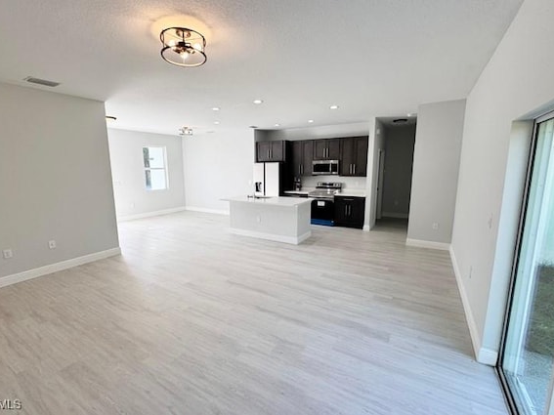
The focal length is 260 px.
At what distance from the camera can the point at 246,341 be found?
2.26m

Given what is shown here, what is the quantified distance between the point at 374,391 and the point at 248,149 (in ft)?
22.5

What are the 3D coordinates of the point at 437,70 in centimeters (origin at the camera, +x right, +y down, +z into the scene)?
(180, -155, 299)

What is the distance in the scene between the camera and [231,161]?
8.08 m

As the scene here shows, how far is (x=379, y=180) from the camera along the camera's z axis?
280 inches

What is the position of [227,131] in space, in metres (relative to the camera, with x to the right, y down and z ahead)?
(-1.54, -2.34, 7.88)

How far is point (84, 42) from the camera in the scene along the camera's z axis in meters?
2.16

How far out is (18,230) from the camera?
11.0ft

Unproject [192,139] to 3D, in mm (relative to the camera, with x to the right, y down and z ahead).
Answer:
(-2818, -2284, 8532)

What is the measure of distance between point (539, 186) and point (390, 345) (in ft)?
5.21

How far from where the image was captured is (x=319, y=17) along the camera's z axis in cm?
187

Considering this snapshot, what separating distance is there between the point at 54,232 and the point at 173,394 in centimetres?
338

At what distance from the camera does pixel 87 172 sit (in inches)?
158

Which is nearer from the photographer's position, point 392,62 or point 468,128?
point 392,62

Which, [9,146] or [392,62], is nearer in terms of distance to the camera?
[392,62]

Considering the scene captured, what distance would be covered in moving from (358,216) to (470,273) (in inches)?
143

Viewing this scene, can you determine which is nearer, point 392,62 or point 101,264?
point 392,62

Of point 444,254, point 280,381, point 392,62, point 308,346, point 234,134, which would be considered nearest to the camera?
point 280,381

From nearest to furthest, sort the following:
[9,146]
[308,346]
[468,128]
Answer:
[308,346] → [9,146] → [468,128]

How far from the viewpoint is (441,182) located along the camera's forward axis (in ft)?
15.4

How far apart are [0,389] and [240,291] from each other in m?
2.07

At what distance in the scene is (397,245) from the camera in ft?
16.6

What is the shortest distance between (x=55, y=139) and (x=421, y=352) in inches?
201
